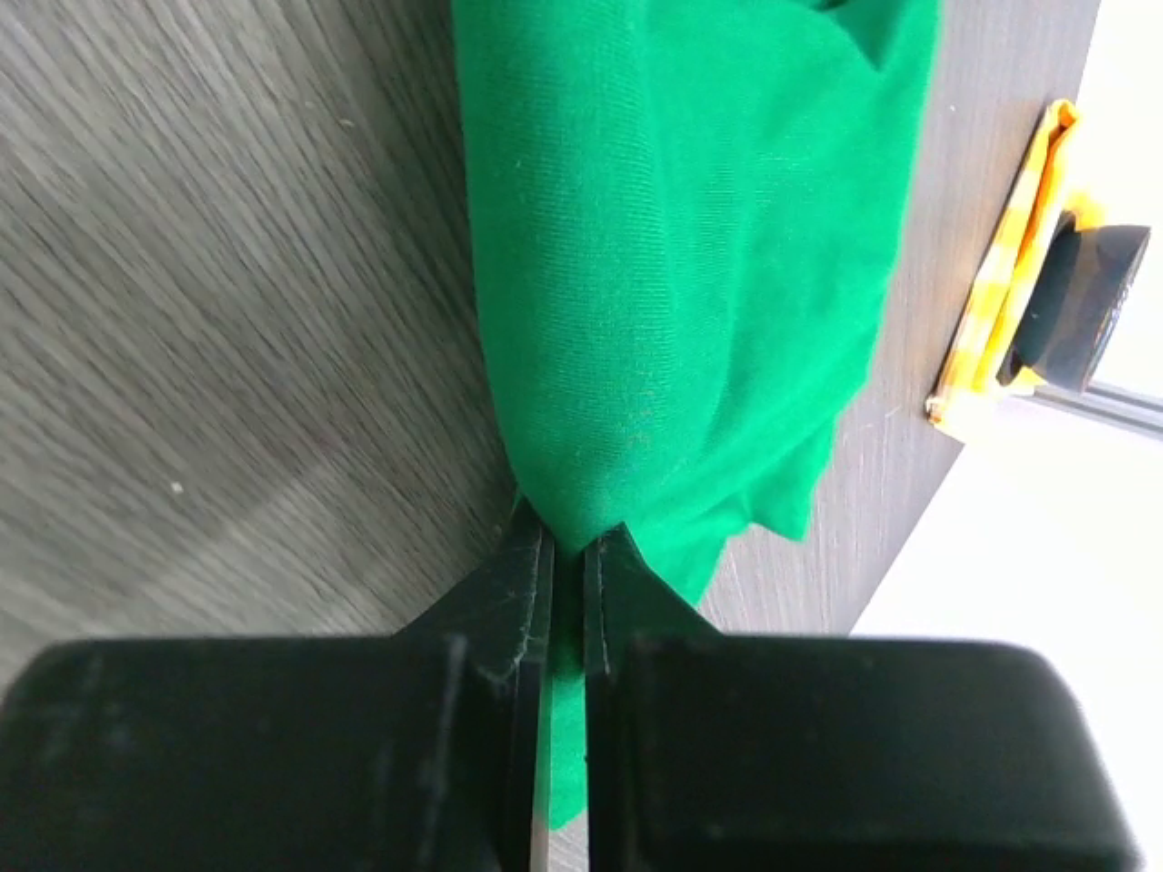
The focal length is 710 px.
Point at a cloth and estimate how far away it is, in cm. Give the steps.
Position in the image: (1047, 191)
Edges: (965, 440), (1073, 160)
Apparent size = √((1073 − 965)² + (440 − 160)²) = 300 px
Physical size ≈ 21.3 cm
Depth = focal length × physical size ÷ apparent size = 710 × 21.3 ÷ 300 = 50.4 cm
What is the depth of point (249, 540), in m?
0.149
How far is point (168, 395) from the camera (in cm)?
12.6
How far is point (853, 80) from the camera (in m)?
0.207
